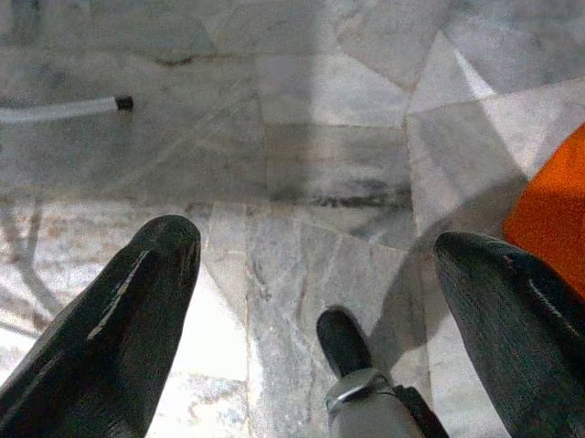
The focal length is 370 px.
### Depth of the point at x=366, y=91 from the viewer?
Maybe 72.9cm.

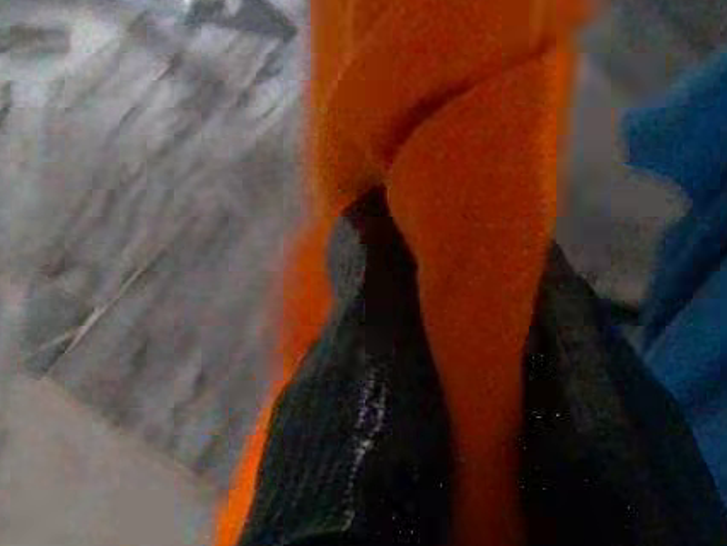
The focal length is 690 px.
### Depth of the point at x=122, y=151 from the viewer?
Maybe 95.2cm.

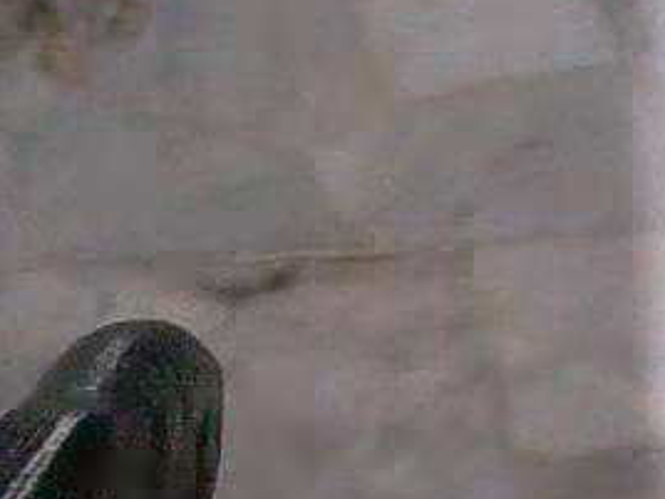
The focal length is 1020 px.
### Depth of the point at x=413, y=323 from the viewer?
Maybe 71.9cm.

